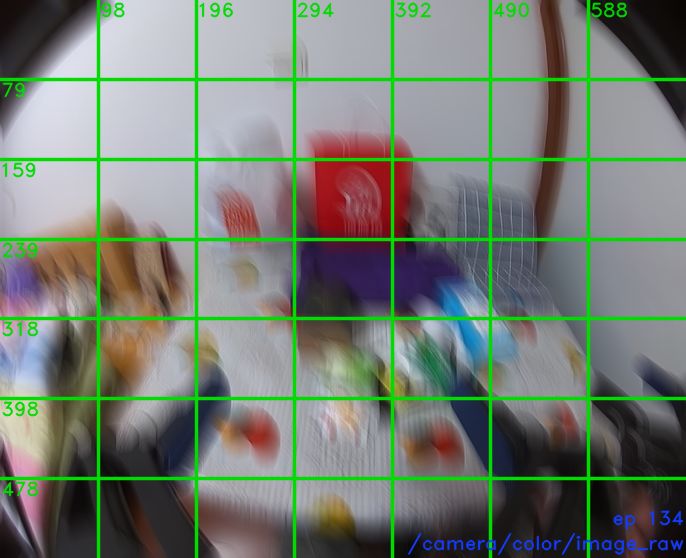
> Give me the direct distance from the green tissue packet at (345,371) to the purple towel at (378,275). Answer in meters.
0.289
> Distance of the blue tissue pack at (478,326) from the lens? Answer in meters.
0.386
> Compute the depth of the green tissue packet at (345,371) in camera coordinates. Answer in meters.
0.360
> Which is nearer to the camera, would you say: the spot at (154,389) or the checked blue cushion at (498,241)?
spot at (154,389)
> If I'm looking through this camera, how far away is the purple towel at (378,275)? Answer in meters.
0.591
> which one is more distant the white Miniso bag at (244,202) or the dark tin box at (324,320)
white Miniso bag
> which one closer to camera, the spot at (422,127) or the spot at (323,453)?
spot at (323,453)
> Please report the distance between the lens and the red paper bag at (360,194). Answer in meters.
0.587
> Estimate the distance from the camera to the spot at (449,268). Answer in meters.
0.571
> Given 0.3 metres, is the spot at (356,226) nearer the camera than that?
no
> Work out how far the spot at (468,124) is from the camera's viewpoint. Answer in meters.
0.557
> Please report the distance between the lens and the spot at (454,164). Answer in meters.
0.638
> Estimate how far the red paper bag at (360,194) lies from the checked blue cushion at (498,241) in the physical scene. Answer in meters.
0.369
